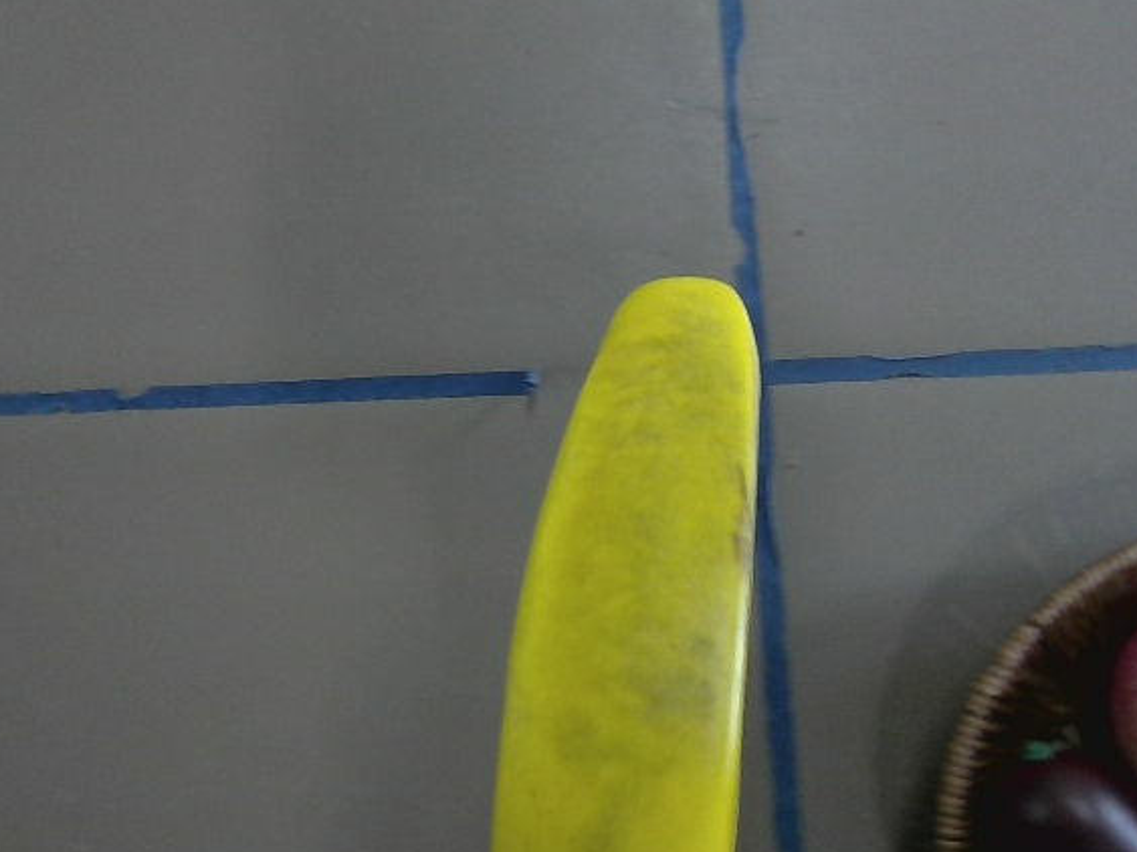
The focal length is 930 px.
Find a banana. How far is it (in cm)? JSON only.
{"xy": [627, 663], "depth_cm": 13.0}
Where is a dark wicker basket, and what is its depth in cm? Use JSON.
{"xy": [1045, 687], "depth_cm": 31.9}
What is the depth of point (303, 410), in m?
0.396
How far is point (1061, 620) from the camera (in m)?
0.307
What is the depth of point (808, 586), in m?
0.358
